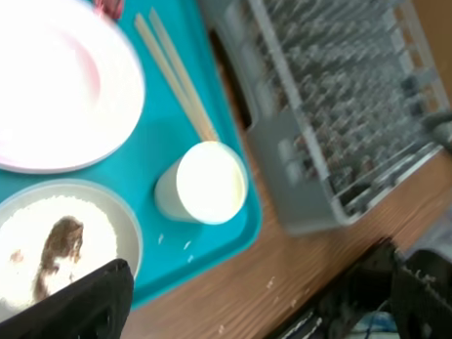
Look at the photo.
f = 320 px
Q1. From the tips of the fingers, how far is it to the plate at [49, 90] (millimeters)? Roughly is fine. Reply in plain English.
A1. The plate at [49, 90] is 316 mm away.

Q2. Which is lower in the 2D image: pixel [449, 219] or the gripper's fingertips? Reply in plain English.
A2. The gripper's fingertips are lower in the 2D image.

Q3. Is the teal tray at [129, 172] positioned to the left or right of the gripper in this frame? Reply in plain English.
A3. I'd say left.

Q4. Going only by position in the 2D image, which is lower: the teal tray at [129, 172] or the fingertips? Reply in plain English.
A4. In the 2D image, the fingertips appear lower than the teal tray at [129, 172].

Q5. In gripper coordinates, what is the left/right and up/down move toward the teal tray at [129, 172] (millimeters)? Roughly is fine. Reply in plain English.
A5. Move 145 mm to the left and 86 mm down.

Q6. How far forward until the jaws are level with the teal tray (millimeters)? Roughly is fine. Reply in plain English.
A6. Approximately 232 mm.

